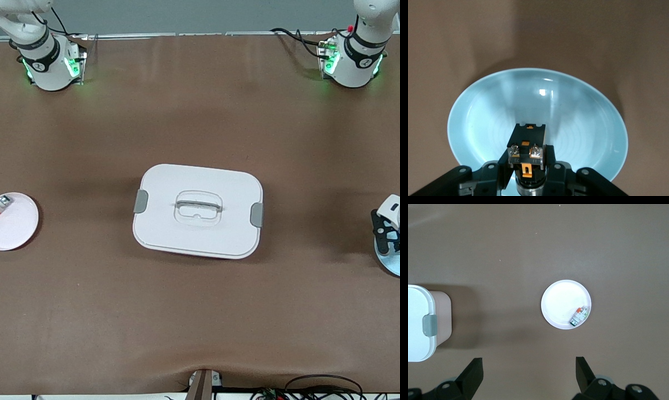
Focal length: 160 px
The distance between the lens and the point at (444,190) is 91 mm.
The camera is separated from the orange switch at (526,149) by 116 mm.
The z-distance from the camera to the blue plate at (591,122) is 156 mm.
